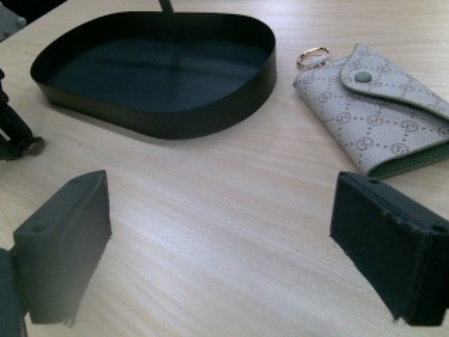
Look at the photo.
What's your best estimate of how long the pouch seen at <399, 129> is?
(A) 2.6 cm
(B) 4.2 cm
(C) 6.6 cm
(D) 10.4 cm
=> (D) 10.4 cm
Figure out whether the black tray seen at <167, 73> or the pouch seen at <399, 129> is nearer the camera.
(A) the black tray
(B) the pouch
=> (B) the pouch
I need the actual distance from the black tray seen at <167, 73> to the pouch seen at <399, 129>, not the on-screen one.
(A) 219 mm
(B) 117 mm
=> (A) 219 mm
